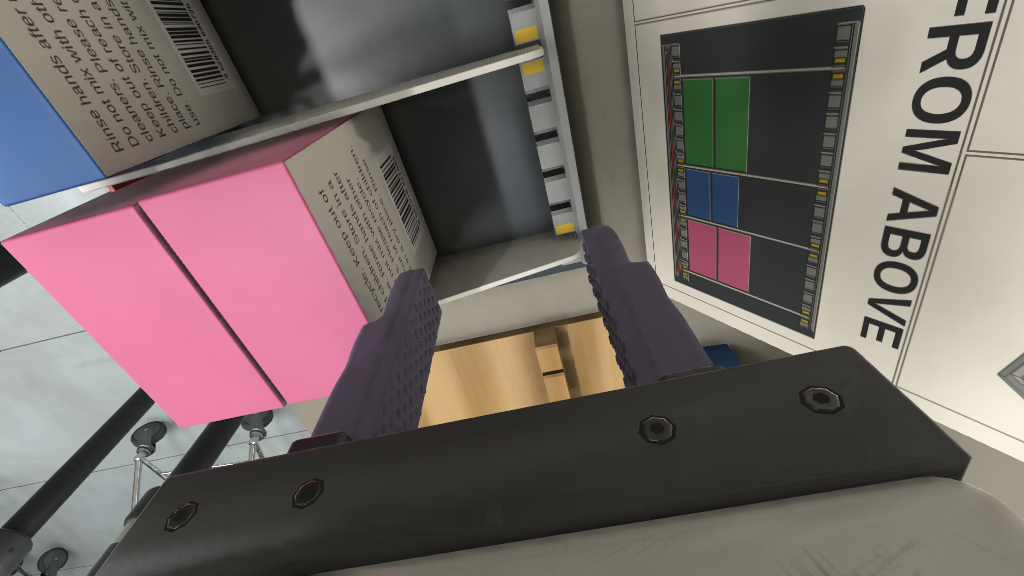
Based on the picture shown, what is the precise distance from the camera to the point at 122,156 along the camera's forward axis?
14.6 cm

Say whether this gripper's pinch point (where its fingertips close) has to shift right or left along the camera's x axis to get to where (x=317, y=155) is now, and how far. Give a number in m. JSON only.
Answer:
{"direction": "left", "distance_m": 0.065}

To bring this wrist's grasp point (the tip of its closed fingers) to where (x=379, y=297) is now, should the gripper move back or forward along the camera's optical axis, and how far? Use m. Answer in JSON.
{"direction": "forward", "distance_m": 0.019}

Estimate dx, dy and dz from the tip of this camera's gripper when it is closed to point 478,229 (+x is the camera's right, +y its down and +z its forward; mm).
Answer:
(-19, -30, 112)

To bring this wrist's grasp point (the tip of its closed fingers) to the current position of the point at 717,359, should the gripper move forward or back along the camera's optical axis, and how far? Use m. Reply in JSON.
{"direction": "forward", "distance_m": 0.165}

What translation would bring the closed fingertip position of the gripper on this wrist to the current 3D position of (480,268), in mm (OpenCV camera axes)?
(-17, -6, 94)

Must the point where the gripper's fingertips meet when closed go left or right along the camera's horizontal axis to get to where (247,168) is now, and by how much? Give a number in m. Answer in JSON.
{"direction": "left", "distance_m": 0.079}

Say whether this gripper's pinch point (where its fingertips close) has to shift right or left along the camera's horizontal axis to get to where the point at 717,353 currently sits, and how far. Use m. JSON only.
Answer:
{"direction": "right", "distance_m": 0.155}

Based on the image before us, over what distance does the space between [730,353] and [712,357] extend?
1.4 centimetres

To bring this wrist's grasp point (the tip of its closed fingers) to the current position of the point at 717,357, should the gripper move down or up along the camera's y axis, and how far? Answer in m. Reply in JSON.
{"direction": "down", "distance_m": 0.057}

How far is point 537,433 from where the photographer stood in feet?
0.202

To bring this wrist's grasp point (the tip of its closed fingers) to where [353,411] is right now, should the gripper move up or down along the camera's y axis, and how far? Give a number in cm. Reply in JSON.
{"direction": "down", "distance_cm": 3.2}

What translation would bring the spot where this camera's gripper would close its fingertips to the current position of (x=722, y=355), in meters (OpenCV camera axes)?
(0.158, 0.055, 0.168)

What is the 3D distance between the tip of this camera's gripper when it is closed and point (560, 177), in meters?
0.103

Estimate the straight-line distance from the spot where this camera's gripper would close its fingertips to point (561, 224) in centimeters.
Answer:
10.6

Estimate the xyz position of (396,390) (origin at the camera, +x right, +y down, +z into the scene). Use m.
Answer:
(-0.028, 0.025, 0.106)

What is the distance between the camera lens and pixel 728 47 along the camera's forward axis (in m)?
0.177

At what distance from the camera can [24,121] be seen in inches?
5.09

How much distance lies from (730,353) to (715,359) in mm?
13

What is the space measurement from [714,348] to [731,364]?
0.019 m
